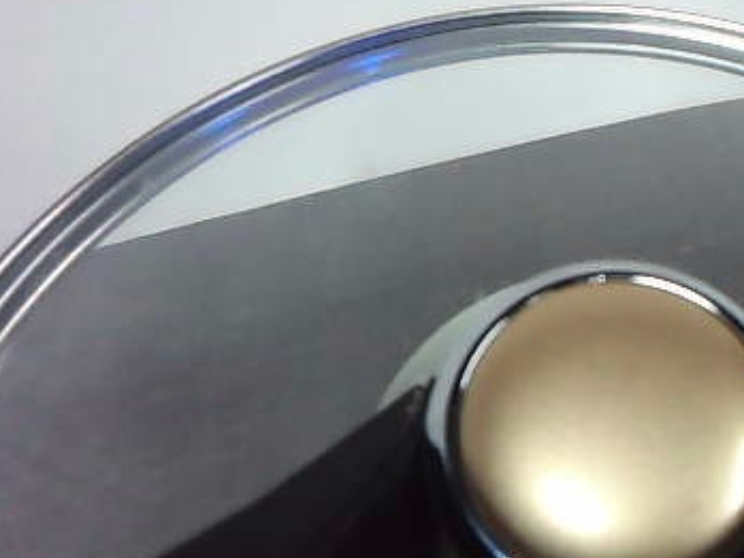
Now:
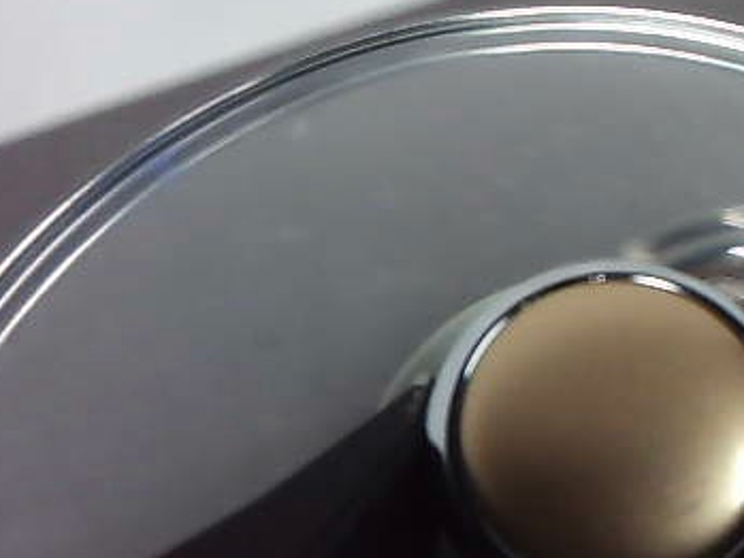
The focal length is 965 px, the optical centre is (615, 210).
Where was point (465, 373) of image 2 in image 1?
moved
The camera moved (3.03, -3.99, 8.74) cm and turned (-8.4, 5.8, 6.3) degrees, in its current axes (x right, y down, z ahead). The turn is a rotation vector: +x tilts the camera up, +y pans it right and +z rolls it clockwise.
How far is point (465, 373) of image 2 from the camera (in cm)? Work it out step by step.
Match in image 1: it moved, so can't triangulate
Depth: about 11.4 cm
